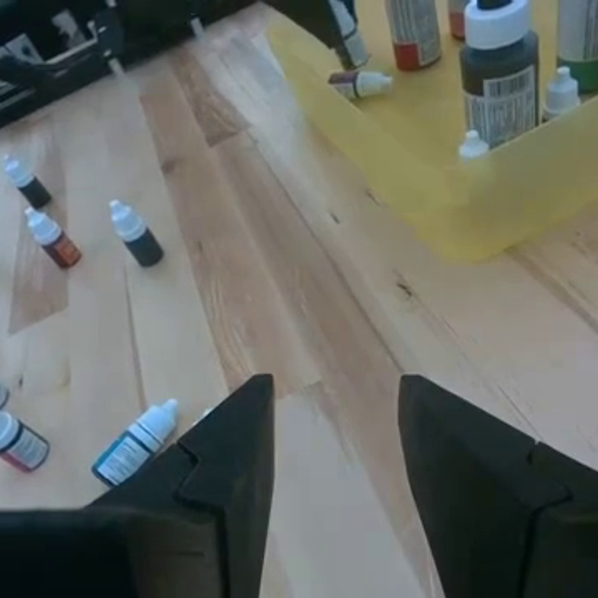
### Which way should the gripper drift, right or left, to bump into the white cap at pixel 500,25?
right

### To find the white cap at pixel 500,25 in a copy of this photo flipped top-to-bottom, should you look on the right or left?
right

